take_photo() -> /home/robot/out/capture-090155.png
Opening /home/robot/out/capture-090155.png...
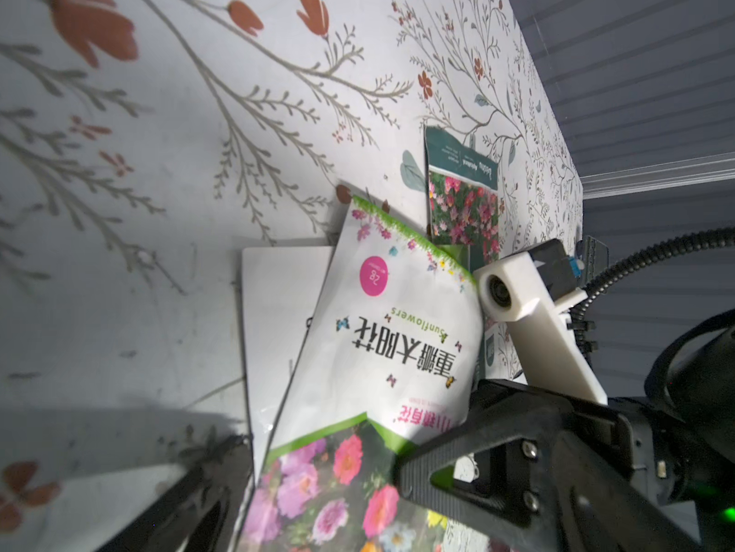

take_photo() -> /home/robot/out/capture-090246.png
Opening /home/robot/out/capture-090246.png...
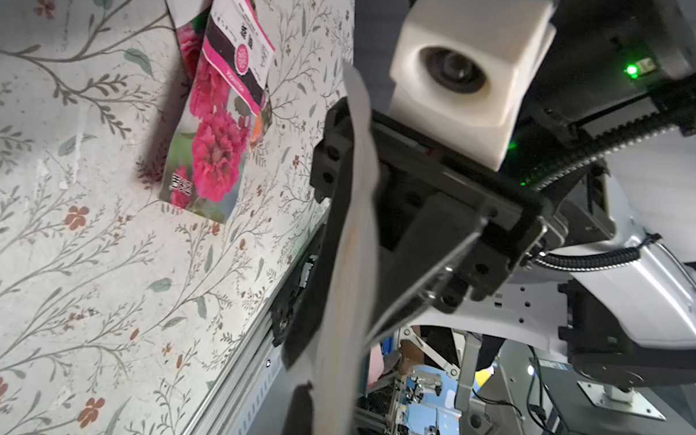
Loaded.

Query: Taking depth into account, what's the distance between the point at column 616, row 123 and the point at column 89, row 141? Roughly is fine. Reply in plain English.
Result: It comes to 0.26 m.
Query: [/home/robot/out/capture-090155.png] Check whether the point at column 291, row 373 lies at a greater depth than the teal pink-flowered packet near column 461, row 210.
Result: Nope
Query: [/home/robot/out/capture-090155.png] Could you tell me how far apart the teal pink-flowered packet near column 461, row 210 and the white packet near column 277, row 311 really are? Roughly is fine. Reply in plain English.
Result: The distance is about 0.15 m.
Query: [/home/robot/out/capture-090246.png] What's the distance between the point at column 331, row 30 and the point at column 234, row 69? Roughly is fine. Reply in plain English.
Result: Just about 0.28 m.
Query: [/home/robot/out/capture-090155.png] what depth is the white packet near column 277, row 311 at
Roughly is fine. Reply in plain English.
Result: Approximately 0.11 m.
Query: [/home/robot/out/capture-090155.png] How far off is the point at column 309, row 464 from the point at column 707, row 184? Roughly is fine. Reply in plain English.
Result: 0.87 m
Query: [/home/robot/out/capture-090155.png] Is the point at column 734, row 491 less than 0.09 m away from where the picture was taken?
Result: Nope
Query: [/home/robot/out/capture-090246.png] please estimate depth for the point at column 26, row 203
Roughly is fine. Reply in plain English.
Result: Roughly 0.17 m from the viewpoint.
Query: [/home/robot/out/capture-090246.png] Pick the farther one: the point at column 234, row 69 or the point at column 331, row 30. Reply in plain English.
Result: the point at column 331, row 30
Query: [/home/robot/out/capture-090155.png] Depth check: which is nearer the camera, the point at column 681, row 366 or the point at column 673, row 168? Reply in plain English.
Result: The point at column 681, row 366 sits closer.
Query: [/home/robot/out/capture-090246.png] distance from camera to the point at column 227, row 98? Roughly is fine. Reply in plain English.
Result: Around 0.31 m.
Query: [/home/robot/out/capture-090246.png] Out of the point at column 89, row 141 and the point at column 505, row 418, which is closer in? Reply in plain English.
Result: The point at column 89, row 141 is closer.
